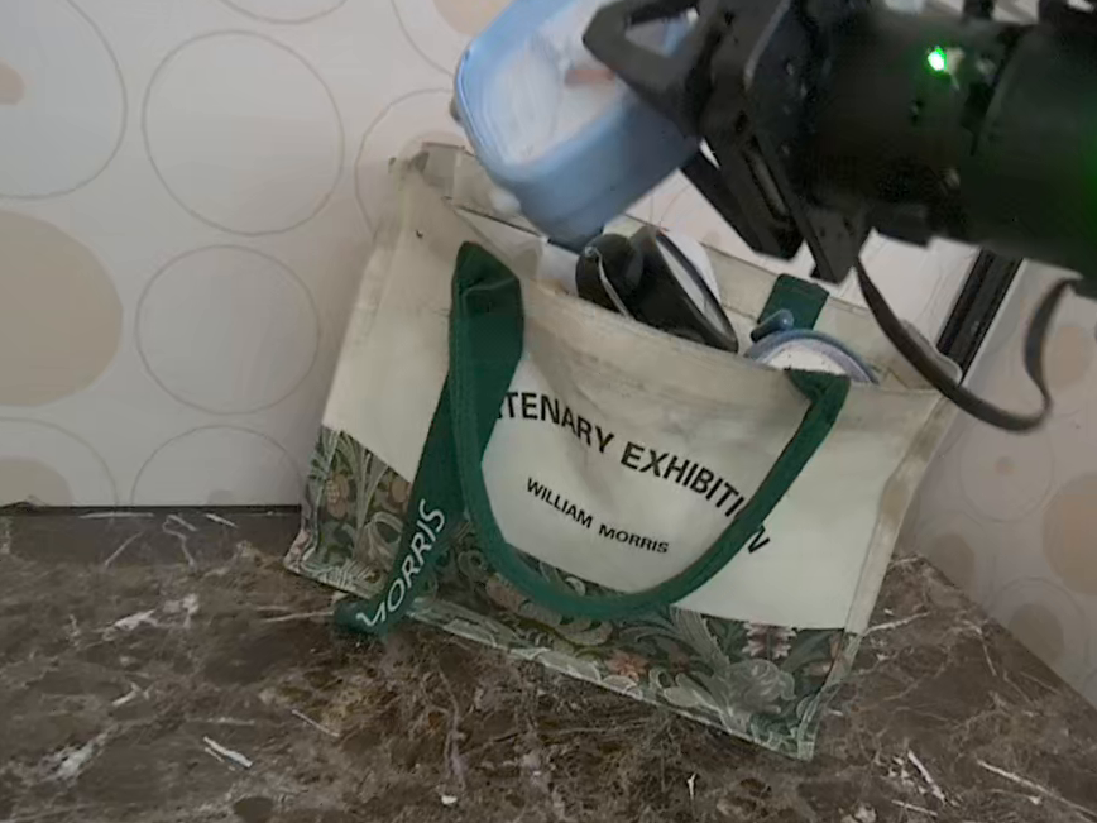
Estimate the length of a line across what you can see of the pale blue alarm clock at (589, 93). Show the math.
Real size ~ 7.9 cm
Edges: (516, 0), (659, 183)
Size in the image = sqrt((659 - 516)**2 + (183 - 0)**2) = 232 px
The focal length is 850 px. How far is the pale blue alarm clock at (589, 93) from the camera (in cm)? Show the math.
Distance = focal length * real size / size in the image = 850 * 7.9 / 232 = 28.9 cm
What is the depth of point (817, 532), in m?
0.451
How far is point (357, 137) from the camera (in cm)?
51.1
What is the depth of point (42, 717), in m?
0.379
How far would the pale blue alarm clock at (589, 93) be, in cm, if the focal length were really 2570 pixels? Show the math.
Distance = focal length * real size / size in the image = 2570 * 7.9 / 232 = 87.5 cm
